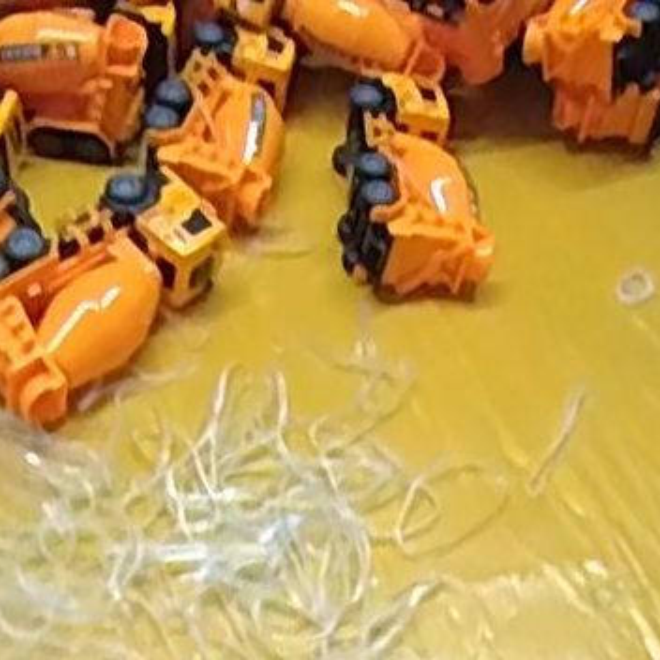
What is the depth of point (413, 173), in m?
0.497
